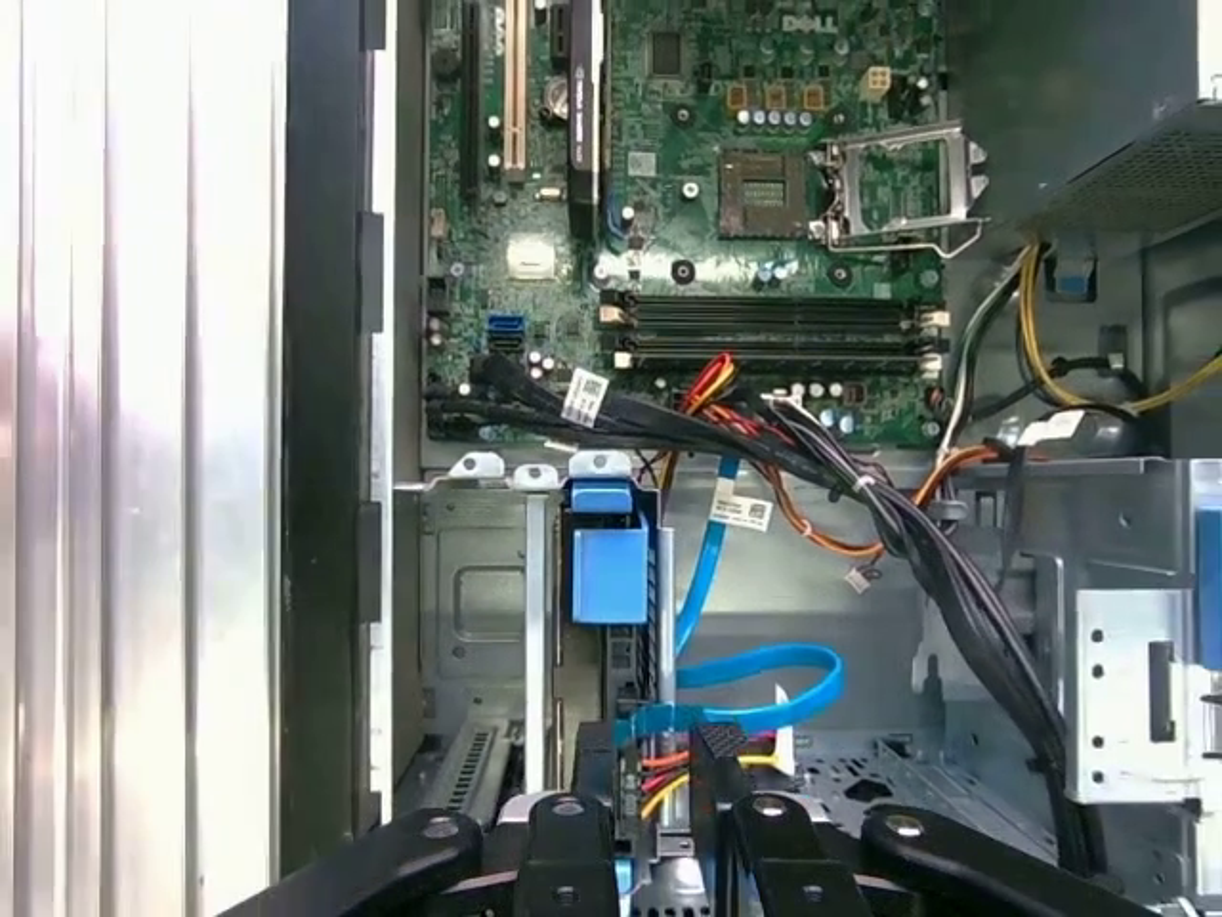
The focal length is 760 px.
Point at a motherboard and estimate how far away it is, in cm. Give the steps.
Position in the image: (638, 191)
Endpoints: (429, 218), (921, 223)
Size in pixels = √((921 − 429)² + (223 − 218)²) = 492 px
True size ≈ 22.5 cm
Depth = focal length × true size ÷ size in pixels = 760 × 22.5 ÷ 492 = 34.8 cm
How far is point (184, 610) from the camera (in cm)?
36.2
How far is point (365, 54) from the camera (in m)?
0.197
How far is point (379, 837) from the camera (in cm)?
10.3
